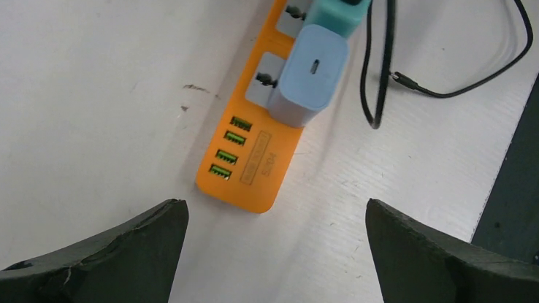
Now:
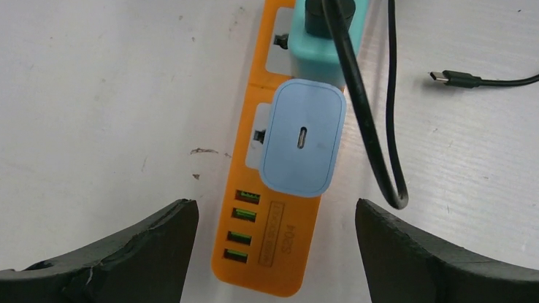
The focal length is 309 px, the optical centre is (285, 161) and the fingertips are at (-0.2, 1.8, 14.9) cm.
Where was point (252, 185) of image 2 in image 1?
[247, 114]
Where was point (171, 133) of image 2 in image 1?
[169, 67]
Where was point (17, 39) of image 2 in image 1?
out of view
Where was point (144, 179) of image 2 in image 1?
[131, 101]
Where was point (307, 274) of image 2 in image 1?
[278, 196]
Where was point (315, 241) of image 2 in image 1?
[290, 171]
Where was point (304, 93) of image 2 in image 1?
[322, 35]
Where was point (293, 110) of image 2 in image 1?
[312, 46]
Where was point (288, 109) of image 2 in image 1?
[308, 45]
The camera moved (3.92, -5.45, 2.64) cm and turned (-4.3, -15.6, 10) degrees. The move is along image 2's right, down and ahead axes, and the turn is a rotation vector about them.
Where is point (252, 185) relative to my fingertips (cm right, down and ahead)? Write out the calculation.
Same point in image 1: (247, 114)
Lens distortion: small
With the camera's turn undone = (247, 114) rotated by (4.3, 15.6, -10) degrees = (322, 90)
Parallax in y = 90 - 185 = -95 px
Pixels from centre = 90 - 161 = -71 px
Depth = (focal length × move down - pixels from centre × move ahead) / parallax = (309 × (-5.45) - (-71) × 2.64) / (-95) = (-1684.05 - (-187.44)) / (-95) = -1496.61 / (-95) = 15.8 cm
Right of the camera = (x - centre x) × depth / focal length = (252 - 285) × 15.8 / 309 = -1.7 cm
Down from the camera = (y - centre y) × depth / focal length = (185 - 161) × 15.8 / 309 = 1.2 cm
From the fingertips = (right, down, depth) - fingertips = (-1.7, 1.2, 15.8) - (-0.2, 1.8, 14.9) = (-1.5, -0.6, 0.9) cm
Between the fingers? maybe
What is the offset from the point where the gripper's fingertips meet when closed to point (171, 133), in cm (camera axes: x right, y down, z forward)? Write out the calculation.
Same point in image 1: (169, 67)
Lens distortion: small
With the camera's turn undone = (169, 67) rotated by (4.3, 15.6, -10) degrees = (241, 62)
Parallax in y = 62 - 133 = -71 px
Pixels from centre = 62 - 161 = -99 px
Depth = (focal length × move down - pixels from centre × move ahead) / parallax = (309 × (-5.45) - (-99) × 2.64) / (-71) = (-1684.05 - (-261.36)) / (-71) = -1422.69 / (-71) = 20.0 cm
Right of the camera = (x - centre x) × depth / focal length = (171 - 285) × 20.0 / 309 = -7.4 cm
Down from the camera = (y - centre y) × depth / focal length = (133 - 161) × 20.0 / 309 = -1.8 cm
From the fingertips = (right, down, depth) - fingertips = (-7.4, -1.8, 20.0) - (-0.2, 1.8, 14.9) = (-7.2, -3.6, 5.1) cm
Between the fingers? no
